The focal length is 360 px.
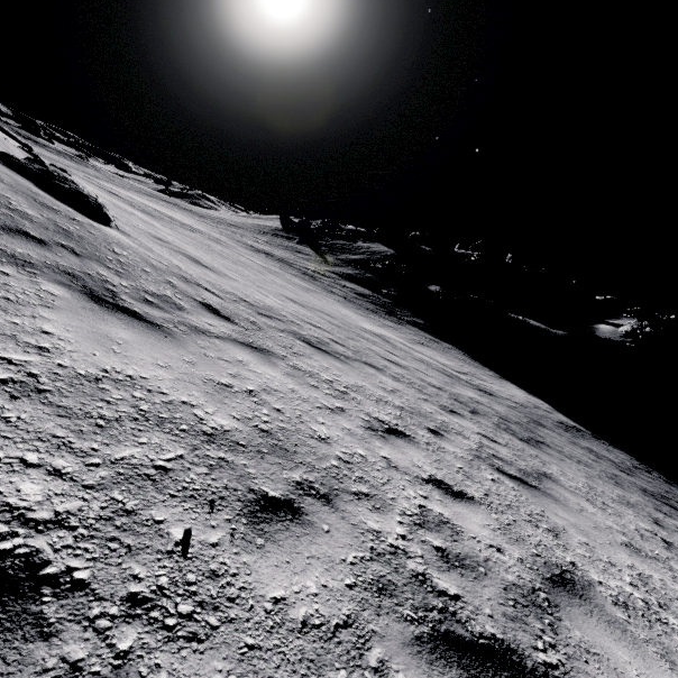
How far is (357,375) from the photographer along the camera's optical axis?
22.4ft

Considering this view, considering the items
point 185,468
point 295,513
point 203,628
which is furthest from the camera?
point 295,513

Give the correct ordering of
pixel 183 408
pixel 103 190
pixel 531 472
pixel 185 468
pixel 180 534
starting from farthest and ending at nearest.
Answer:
pixel 103 190 → pixel 531 472 → pixel 183 408 → pixel 185 468 → pixel 180 534

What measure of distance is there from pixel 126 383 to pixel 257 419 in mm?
1025

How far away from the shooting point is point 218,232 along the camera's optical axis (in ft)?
94.4

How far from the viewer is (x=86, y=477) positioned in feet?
5.36

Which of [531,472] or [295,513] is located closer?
[295,513]

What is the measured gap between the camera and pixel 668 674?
2.62 m

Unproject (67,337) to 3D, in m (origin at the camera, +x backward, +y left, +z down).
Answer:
(-2.62, 2.01, -0.01)

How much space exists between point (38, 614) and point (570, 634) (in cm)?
306

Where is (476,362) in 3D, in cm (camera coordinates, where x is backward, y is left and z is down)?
(-2278, -863, 143)

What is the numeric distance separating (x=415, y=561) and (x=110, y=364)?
2514 mm

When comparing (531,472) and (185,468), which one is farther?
(531,472)

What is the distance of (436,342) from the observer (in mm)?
22972

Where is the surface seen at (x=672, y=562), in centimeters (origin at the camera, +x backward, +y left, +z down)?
(-545, -494, 331)

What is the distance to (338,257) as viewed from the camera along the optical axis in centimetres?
4113

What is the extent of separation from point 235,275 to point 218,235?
18.2 meters

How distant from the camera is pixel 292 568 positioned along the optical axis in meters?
1.79

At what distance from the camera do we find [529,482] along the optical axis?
5751 millimetres

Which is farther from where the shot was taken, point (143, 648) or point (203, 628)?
point (203, 628)

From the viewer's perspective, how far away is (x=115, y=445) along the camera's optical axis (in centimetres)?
190

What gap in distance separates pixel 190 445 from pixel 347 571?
3.86ft

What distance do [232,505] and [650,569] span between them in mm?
5614
